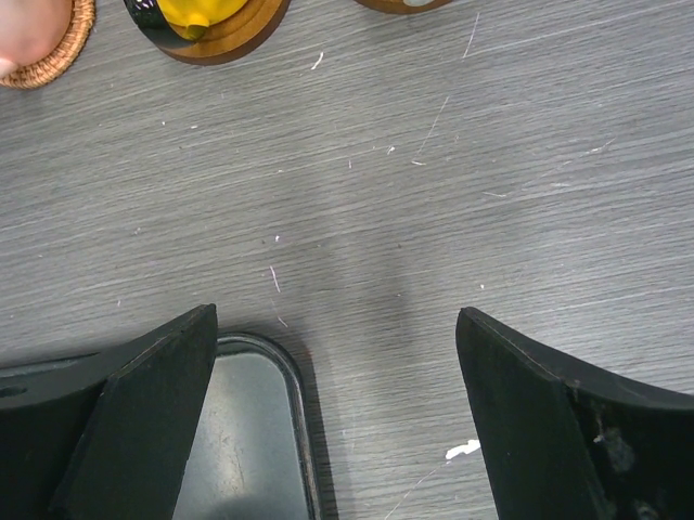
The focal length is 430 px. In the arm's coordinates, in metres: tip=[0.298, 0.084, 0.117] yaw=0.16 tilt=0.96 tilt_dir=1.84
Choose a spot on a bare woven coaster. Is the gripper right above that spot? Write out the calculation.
Bare woven coaster: at (45, 70)
Where the gripper would land: (364, 308)
Error right in the image ≈ -0.209 m
Error up in the image ≈ 0.157 m
Image right, in the arm's axes = (cos(yaw), sin(yaw)) = (cos(0.16), sin(0.16)) = (0.987, 0.159)
Image up, in the arm's axes = (-sin(yaw), cos(yaw)) = (-0.159, 0.987)
Move = error right × image right + error up × image up = -0.209 × (0.987, 0.159) + 0.157 × (-0.159, 0.987) = (-0.231, 0.122) m
Target = tip + move = (0.298, 0.084) + (-0.231, 0.122) = (0.067, 0.206) m
Distance to move = √((-0.231)² + 0.122²) = 0.261 m
Lined up (within 0.02 m)? 0.261 ≥ 0.02, so no
